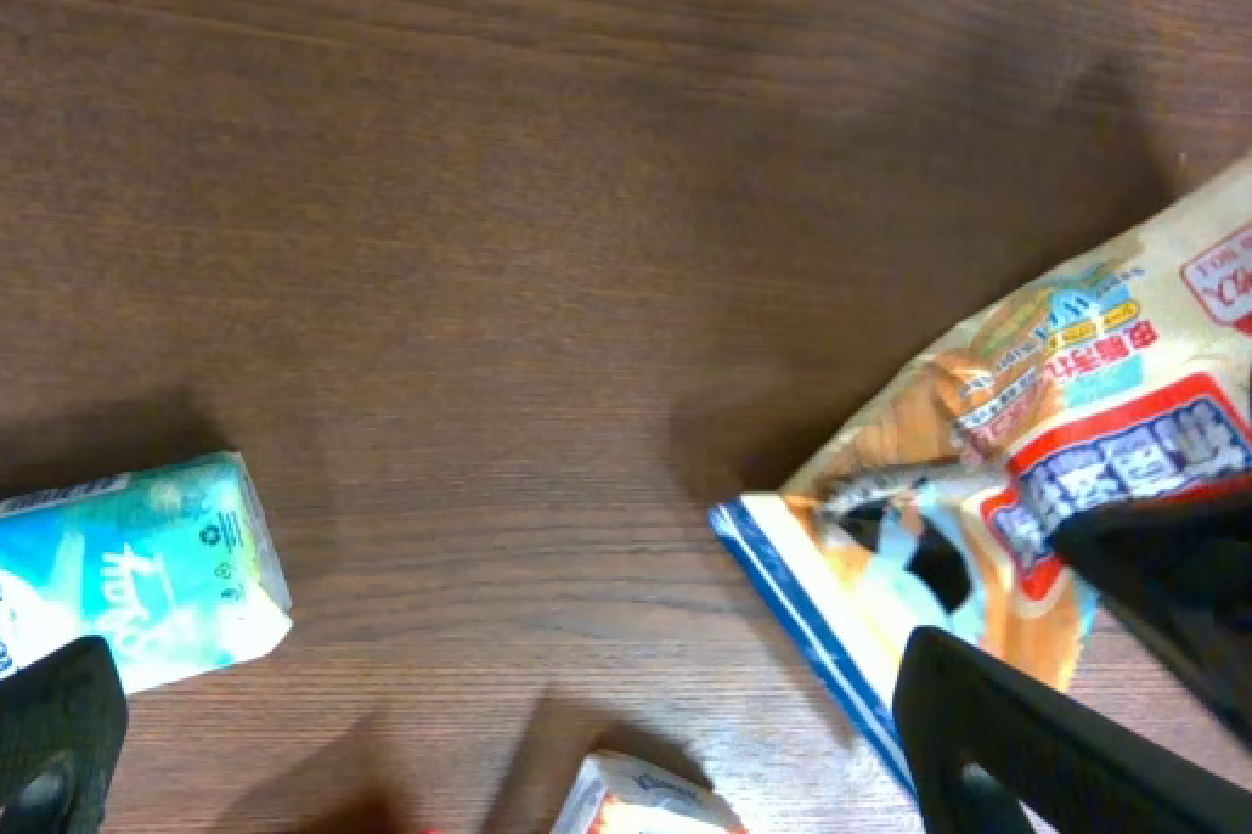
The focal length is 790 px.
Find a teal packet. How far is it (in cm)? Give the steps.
Location: (127, 558)
Edge pixels: (82, 486), (133, 691)
Size in pixels = sqrt((133 - 82)**2 + (691 - 486)**2) = 211 px
Physical size ~ 5.3 cm
Distance from the camera = focal length * physical size / size in pixels = 790 * 5.3 / 211 = 19.8 cm
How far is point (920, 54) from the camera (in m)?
0.246
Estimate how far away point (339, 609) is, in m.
0.230
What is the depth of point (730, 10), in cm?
23.3
